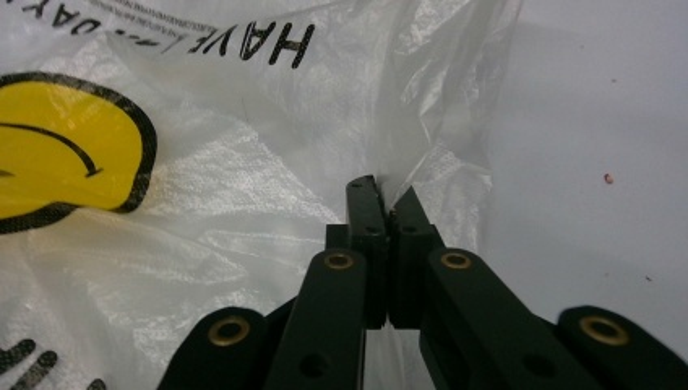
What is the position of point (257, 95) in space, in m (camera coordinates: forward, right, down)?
(0.173, -0.042, -0.050)

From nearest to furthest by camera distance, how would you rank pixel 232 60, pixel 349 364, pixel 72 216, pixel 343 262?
1. pixel 349 364
2. pixel 343 262
3. pixel 72 216
4. pixel 232 60

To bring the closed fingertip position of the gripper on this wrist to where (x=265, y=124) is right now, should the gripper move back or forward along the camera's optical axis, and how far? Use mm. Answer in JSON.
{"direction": "forward", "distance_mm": 56}

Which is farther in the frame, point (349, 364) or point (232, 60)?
point (232, 60)

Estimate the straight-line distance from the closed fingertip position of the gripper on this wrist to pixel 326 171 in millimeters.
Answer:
52

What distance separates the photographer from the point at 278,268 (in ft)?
0.425

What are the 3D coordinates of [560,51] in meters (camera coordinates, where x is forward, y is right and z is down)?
(0.189, 0.118, -0.078)

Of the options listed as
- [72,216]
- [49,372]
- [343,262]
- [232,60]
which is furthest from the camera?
[232,60]

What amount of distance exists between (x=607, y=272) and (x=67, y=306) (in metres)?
0.193

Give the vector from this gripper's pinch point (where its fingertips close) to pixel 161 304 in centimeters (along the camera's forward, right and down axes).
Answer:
(0.7, -7.1, 2.9)

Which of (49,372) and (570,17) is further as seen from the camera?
(570,17)

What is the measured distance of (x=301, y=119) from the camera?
0.169m

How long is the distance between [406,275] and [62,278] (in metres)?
0.121

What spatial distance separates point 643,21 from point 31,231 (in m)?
0.310

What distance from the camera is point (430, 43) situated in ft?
0.570

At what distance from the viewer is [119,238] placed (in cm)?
13.5

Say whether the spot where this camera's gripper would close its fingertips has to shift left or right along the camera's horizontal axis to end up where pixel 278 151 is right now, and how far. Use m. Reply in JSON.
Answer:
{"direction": "left", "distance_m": 0.039}

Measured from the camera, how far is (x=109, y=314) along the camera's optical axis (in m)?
0.115

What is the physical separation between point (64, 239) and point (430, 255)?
13.6 cm

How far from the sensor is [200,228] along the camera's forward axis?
14.1cm

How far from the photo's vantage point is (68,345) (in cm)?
11.0

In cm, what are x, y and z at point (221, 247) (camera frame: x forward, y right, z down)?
(13.5, -4.7, 2.0)

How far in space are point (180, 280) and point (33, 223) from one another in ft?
0.201

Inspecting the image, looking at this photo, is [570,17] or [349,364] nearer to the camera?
[349,364]

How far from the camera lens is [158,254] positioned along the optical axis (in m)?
0.133

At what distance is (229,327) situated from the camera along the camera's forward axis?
0.061 m

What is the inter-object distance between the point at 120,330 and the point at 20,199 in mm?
71
